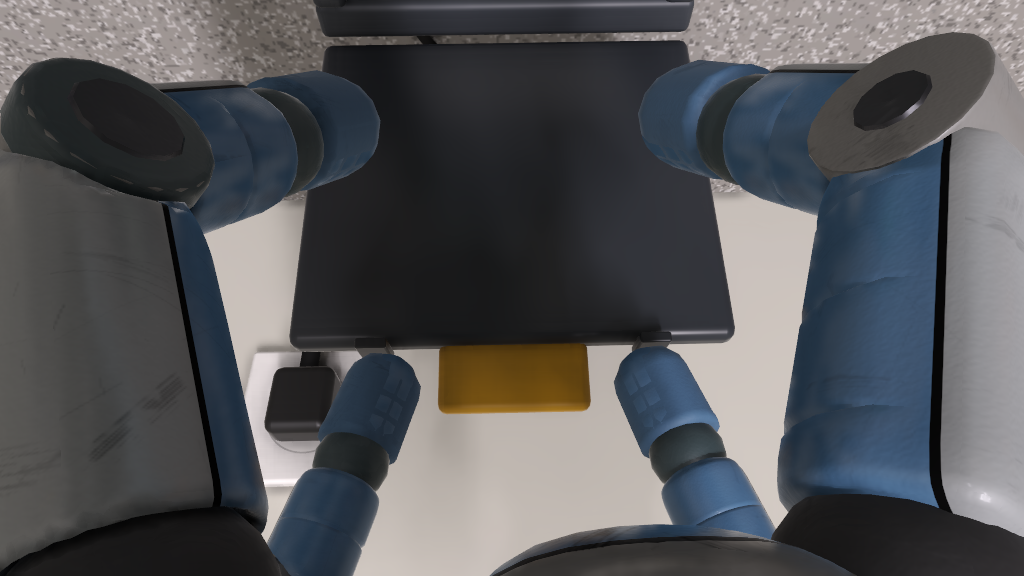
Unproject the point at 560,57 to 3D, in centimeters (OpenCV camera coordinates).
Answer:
(2.0, -9.3, 25.3)

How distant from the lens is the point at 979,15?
352 millimetres

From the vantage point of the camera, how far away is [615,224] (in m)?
0.224

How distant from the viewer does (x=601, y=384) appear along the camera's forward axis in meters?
0.392

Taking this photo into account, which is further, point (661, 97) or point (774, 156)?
point (661, 97)

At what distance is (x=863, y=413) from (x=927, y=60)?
0.046 meters

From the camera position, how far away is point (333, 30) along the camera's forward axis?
0.830 feet

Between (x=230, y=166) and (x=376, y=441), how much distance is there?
91 mm

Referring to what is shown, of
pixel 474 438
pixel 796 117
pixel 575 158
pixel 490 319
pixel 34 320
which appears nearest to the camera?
pixel 34 320

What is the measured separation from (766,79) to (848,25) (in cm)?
31.9

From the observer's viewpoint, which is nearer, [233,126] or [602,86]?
[233,126]

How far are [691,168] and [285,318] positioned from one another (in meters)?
0.353

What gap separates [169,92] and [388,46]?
18.5 centimetres

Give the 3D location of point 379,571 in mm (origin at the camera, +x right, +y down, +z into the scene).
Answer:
(-70, 151, 334)

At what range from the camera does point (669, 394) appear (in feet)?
0.529

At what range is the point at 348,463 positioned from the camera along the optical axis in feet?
0.499

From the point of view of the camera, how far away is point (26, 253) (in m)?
0.059

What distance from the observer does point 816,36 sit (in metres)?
0.361

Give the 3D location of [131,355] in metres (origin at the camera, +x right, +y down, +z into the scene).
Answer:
(-0.033, 0.006, 0.055)

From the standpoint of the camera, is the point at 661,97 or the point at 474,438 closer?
the point at 661,97

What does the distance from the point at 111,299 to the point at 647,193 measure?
0.195 metres

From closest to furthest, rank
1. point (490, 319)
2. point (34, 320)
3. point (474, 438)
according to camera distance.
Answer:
point (34, 320), point (490, 319), point (474, 438)

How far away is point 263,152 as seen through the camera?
0.309 ft
